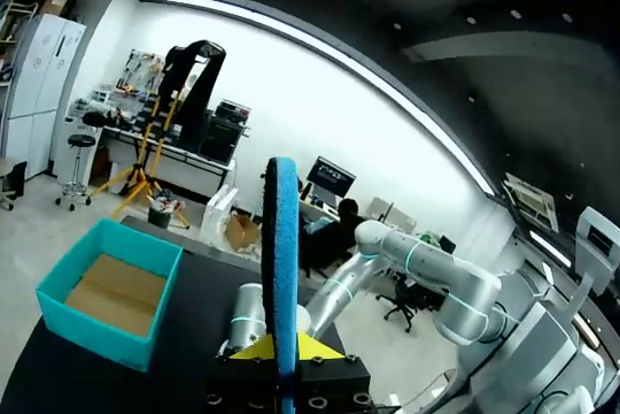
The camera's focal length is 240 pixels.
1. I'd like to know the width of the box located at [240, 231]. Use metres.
0.38 m.
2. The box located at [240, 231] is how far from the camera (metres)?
2.61 m.
